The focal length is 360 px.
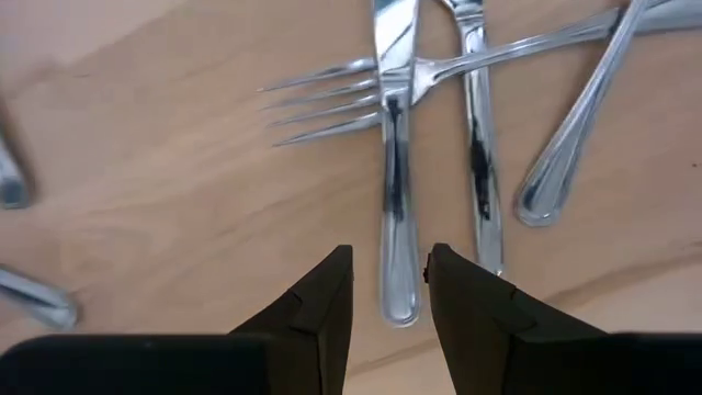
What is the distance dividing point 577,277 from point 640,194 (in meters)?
0.046

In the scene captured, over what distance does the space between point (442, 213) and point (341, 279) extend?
8.9 cm

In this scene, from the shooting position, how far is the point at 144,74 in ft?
0.507

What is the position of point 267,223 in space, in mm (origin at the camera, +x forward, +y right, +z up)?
(167, -41, -10)

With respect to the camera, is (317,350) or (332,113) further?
(332,113)

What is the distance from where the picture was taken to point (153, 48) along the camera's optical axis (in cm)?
15.2

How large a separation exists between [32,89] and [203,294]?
0.120 metres

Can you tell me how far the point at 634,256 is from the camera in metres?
0.164

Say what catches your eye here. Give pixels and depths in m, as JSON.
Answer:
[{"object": "fork", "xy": [425, 76], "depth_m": 0.148}, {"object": "table knife", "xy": [394, 154], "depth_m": 0.155}]

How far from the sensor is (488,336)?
67 millimetres

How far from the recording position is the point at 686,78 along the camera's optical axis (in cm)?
14.8

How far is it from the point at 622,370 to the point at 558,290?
149mm

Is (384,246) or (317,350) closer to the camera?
(317,350)

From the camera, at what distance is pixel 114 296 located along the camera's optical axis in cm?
17.8

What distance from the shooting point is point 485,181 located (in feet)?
0.513

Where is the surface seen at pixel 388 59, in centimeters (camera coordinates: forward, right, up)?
(14.5, 1.4, 5.8)

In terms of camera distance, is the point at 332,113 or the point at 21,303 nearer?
the point at 332,113

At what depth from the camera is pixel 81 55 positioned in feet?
0.505
